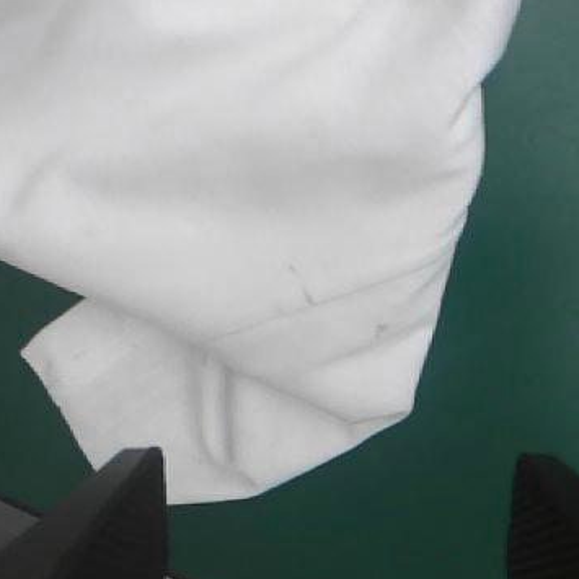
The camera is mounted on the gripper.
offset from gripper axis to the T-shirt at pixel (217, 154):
3 cm to the left / 4 cm up
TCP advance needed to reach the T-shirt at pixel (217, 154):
10 cm
